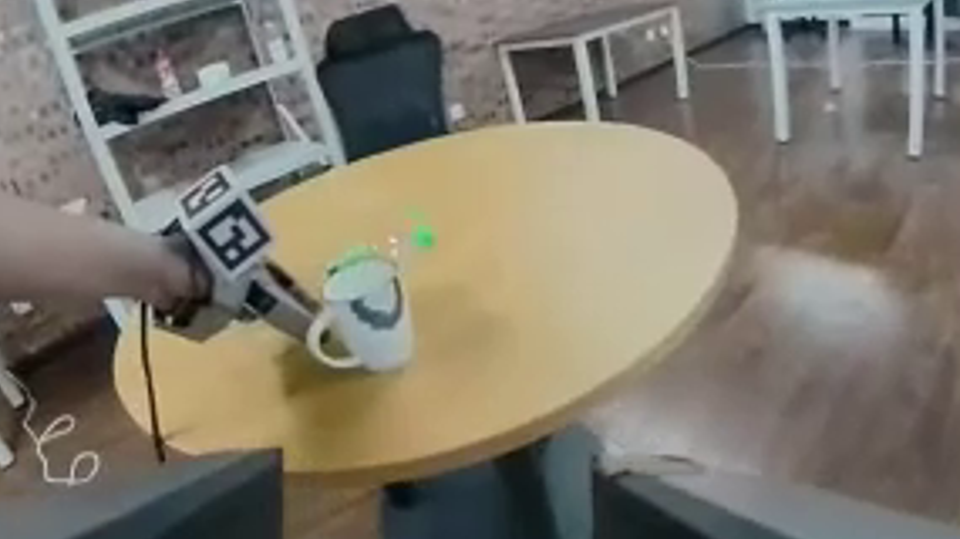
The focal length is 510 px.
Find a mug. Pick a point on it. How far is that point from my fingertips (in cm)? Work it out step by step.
Where the fingertips would meet: at (405, 446), depth ≈ 10.7 cm
Mug: at (368, 304), depth ≈ 44.0 cm
Forward = object depth − fingertip depth = 44.0 − 10.7 = 33.3 cm
Right of the fingertips ≈ -5.3 cm
Down from the fingertips ≈ 3.3 cm
Total distance = √(forward² + right² + down²) = √(33.3² + (-5.3)² + 3.3²) = 33.9 cm
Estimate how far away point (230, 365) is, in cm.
55.0
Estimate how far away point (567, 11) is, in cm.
369.9
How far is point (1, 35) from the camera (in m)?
1.885
